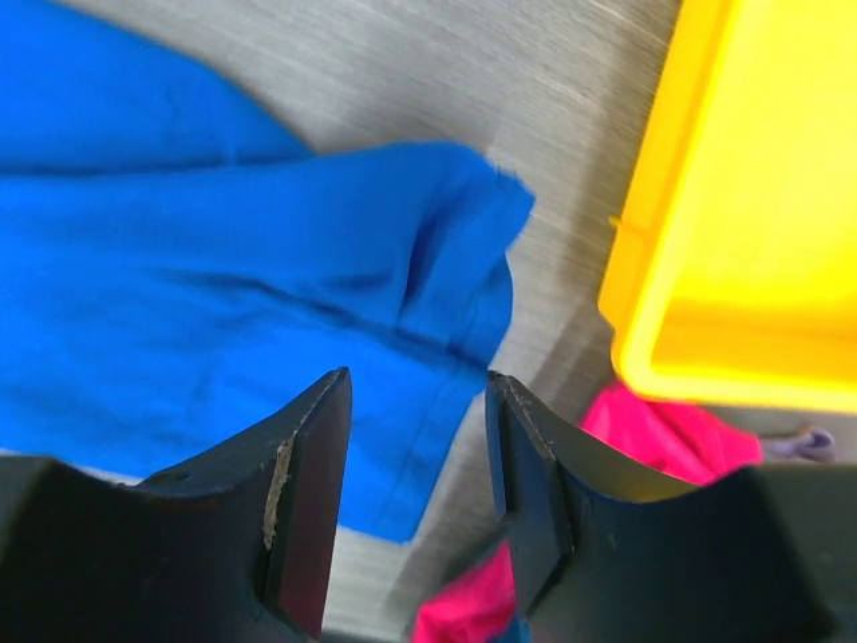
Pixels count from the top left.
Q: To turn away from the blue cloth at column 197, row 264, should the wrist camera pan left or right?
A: Right.
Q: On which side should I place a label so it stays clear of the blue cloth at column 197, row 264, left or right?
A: Right.
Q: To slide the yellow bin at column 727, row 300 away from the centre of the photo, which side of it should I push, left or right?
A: Left.
